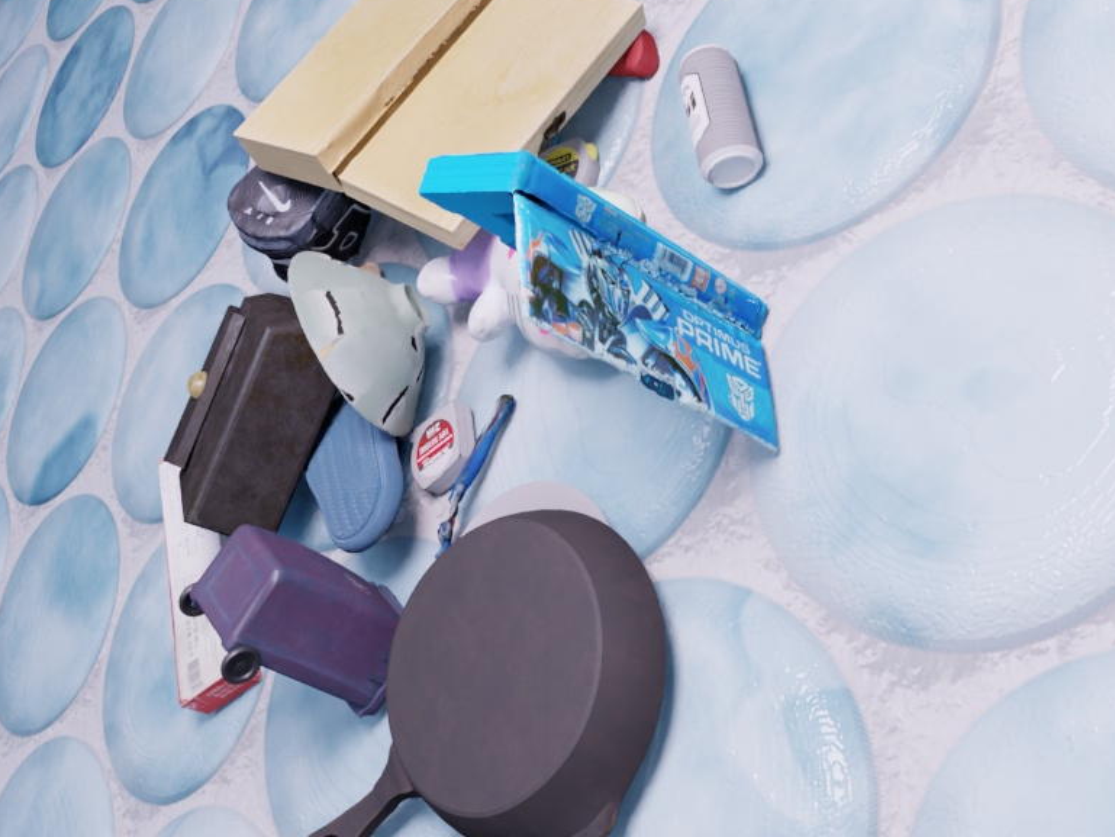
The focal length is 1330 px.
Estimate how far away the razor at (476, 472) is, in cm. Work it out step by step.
Edges: (511, 395), (436, 556)
True span parallel to the image plane ~ 13.6 cm
Span in pixels = sqrt((511 - 436)**2 + (556 - 395)**2) = 178 px
Distance = focal length * true span / span in pixels = 1330 * 13.6 / 178 = 101.6 cm
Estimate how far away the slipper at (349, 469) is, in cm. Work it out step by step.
Edges: (350, 405), (350, 553)
True span parallel to the image plane ~ 12.2 cm
Span in pixels = 553 - 405 = 148 px
Distance = focal length * true span / span in pixels = 1330 * 12.2 / 148 = 109.6 cm
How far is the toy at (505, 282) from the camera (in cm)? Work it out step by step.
Edges: (419, 289), (641, 211)
True span parallel to the image plane ~ 17.9 cm
Span in pixels = sqrt((641 - 419)**2 + (289 - 211)**2) = 235 px
Distance = focal length * true span / span in pixels = 1330 * 17.9 / 235 = 101.3 cm
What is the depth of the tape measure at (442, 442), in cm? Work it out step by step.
Edges: (464, 403), (418, 487)
True span parallel to the image plane ~ 7.6 cm
Span in pixels = sqrt((464 - 418)**2 + (487 - 403)**2) = 96 px
Distance = focal length * true span / span in pixels = 1330 * 7.6 / 96 = 105.3 cm
